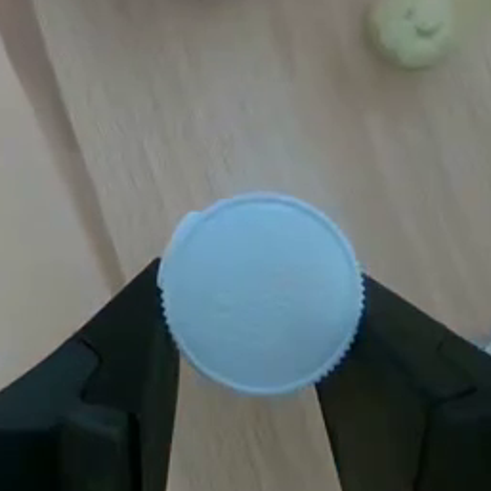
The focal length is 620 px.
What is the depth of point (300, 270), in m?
0.085
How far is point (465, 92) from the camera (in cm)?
15.2
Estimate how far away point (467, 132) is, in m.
0.150
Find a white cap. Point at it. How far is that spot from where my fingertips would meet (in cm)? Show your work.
Where the fingertips would meet: at (241, 287), depth: about 10.9 cm
White cap: at (258, 268), depth: about 8.6 cm
Forward = object depth - fingertip depth = 8.6 - 10.9 = -2.3 cm
Right of the fingertips: about 0.0 cm
Down from the fingertips: about -0.6 cm
Total distance = sqrt(forward^2 + right^2 + down^2) = sqrt((-2.3)^2 + 0.0^2 + (-0.6)^2) = 2.4 cm
